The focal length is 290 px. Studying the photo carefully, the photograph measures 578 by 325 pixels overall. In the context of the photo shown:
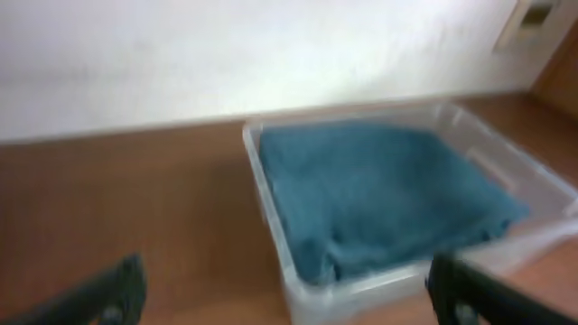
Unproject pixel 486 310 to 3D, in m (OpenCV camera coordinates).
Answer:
(0.046, 0.035, 0.068)

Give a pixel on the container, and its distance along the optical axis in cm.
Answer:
(267, 197), 32.6 cm

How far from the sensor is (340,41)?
648 millimetres

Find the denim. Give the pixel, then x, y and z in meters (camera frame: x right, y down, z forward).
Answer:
(379, 195), at (0.110, 0.039, 0.360)

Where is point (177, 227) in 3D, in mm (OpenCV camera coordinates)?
(-172, 98, 446)

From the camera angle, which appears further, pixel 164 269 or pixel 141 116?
pixel 141 116

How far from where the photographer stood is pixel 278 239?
29.0 cm

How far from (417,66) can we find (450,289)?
2.583 ft

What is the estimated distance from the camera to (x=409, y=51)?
718mm

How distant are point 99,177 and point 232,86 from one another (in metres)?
0.314

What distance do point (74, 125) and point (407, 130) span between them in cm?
64.2

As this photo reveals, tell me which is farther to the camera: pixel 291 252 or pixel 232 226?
pixel 232 226

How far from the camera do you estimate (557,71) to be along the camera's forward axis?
0.865 m

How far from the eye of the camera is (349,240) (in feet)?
0.976

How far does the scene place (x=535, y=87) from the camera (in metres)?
0.928

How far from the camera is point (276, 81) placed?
26.32 inches

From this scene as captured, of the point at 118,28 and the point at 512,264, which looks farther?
the point at 118,28

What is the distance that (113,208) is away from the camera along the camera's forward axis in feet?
1.526

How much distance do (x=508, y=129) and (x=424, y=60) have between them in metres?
0.271
